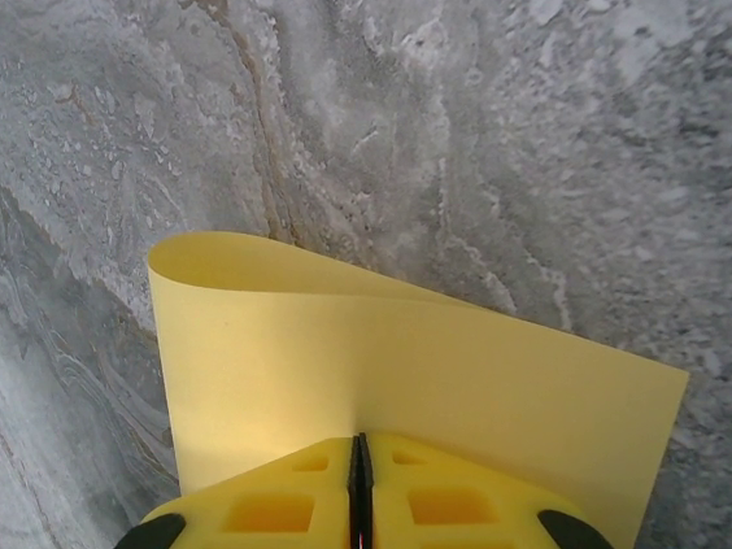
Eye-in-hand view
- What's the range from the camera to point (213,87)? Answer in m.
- Approximately 0.102 m.
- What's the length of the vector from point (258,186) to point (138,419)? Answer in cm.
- roughly 9.2 cm
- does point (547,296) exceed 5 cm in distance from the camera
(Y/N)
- Y
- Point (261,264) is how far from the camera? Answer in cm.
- The depth is 9.9 cm.
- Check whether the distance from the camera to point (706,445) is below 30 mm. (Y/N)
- N
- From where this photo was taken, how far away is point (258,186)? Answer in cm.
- Estimated at 10.0 cm.
